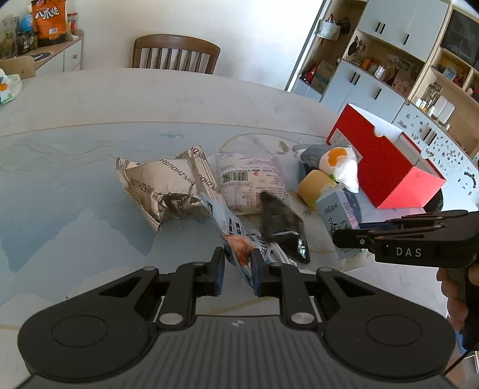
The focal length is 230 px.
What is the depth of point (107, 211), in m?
0.20
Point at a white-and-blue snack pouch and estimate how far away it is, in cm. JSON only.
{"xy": [236, 236], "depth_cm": 14.8}
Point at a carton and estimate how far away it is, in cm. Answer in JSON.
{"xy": [340, 215], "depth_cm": 21.4}
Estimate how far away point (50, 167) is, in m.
0.20
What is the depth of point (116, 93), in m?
0.37
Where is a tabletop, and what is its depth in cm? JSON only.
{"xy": [74, 179], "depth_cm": 20.8}
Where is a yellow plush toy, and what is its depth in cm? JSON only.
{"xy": [314, 185], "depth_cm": 27.2}
